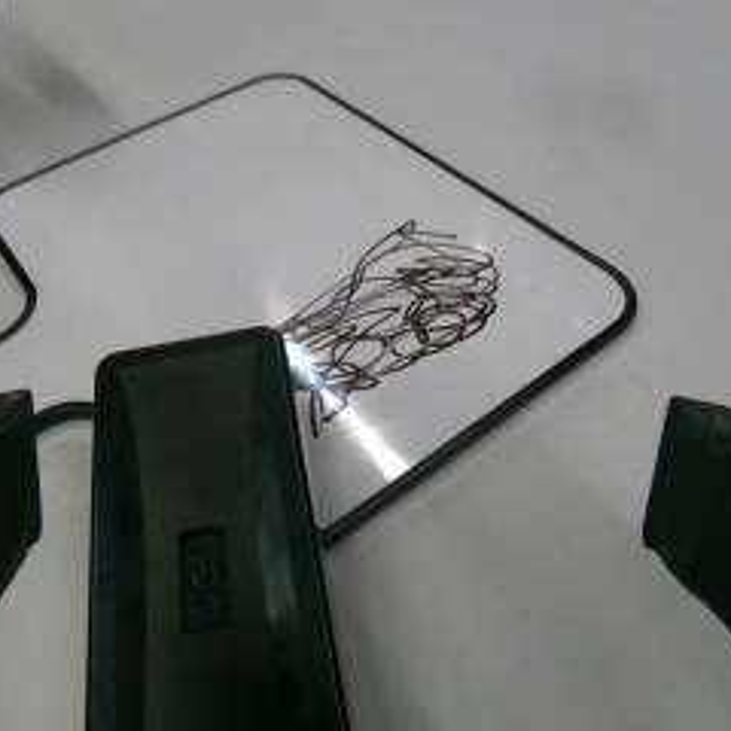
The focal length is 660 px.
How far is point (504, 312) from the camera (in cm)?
21.1
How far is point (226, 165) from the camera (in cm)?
27.6
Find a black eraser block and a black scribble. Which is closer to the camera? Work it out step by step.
Black eraser block: pixel (211, 534), depth ~ 14.2 cm
Black scribble: pixel (406, 306), depth ~ 21.7 cm
Comparison: 14.2 < 21.7
Answer: black eraser block
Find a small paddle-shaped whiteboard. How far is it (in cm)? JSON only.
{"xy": [239, 229], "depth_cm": 25.0}
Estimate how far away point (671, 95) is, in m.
0.29
